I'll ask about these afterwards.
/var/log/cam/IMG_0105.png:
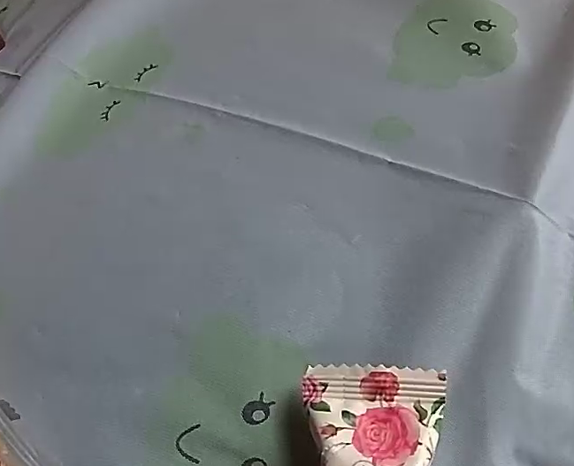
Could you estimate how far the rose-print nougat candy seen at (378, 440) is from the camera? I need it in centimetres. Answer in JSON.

{"estimate_cm": 11.0}

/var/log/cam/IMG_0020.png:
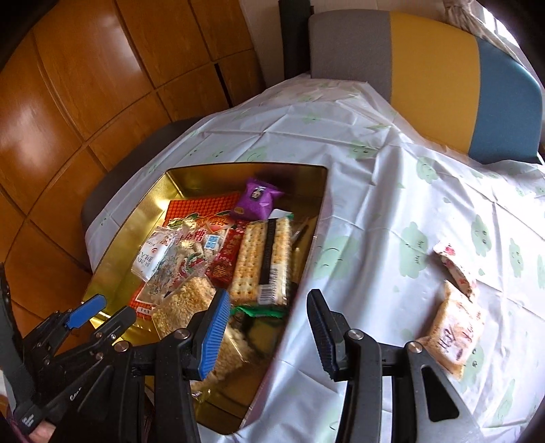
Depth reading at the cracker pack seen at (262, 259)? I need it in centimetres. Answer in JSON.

{"estimate_cm": 18.2}

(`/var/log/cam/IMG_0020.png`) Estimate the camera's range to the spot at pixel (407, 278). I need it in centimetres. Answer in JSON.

{"estimate_cm": 18.0}

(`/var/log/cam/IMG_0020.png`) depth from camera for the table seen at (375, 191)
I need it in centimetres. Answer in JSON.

{"estimate_cm": 25.0}

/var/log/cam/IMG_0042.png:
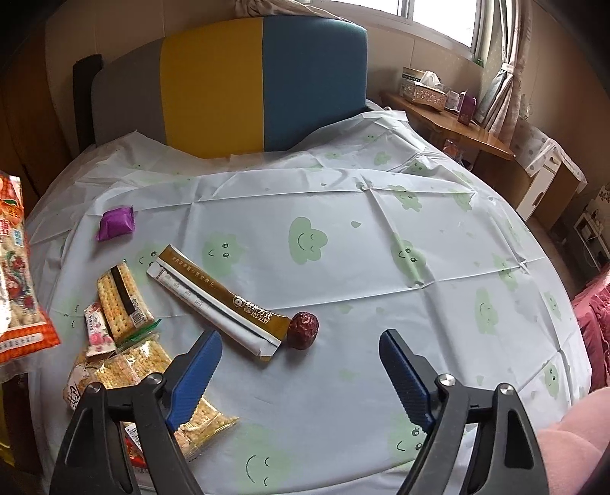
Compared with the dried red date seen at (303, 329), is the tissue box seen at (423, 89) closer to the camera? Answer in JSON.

{"estimate": false}

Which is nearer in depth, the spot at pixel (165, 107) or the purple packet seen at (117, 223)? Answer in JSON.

{"estimate": "purple packet seen at (117, 223)"}

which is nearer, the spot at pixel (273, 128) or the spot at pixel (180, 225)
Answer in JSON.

{"estimate": "spot at pixel (180, 225)"}

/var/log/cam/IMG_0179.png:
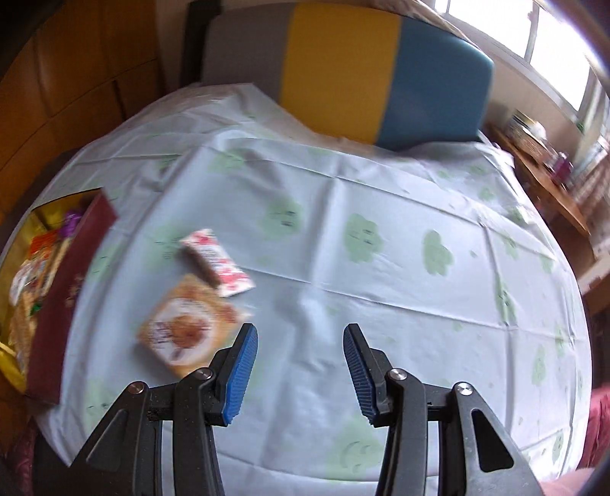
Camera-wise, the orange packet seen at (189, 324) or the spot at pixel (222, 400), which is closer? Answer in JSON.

{"estimate": "spot at pixel (222, 400)"}

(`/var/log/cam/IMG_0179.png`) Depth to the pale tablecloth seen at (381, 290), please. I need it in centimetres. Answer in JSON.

{"estimate_cm": 22.4}

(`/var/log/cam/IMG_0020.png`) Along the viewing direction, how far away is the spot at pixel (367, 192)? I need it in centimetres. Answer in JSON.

{"estimate_cm": 25.5}

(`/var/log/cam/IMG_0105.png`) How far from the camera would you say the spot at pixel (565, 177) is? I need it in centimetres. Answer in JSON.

{"estimate_cm": 15.4}

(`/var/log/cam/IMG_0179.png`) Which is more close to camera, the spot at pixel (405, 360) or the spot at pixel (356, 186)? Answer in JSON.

{"estimate": "spot at pixel (405, 360)"}

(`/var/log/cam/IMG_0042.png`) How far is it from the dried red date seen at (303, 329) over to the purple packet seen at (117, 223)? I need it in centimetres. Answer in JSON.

{"estimate_cm": 28.0}

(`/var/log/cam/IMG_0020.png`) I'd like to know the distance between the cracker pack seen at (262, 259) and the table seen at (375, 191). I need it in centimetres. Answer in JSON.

{"estimate_cm": 18.2}

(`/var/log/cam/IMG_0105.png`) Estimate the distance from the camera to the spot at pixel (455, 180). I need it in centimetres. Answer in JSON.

{"estimate_cm": 15.8}

